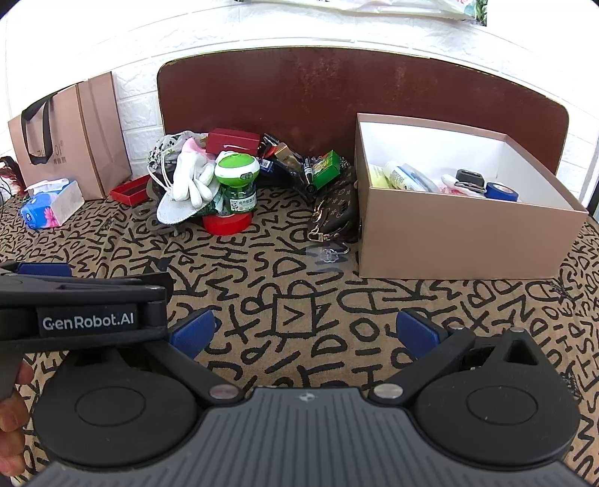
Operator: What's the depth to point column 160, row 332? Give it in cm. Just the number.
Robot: 8.4
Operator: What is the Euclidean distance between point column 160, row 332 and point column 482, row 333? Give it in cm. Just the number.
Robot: 29.1
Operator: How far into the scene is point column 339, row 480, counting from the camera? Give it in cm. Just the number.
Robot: 3.3
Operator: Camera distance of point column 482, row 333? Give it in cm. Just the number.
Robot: 24.3
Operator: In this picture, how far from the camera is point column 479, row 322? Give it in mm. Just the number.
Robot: 254
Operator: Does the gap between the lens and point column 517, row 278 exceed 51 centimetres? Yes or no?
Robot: no
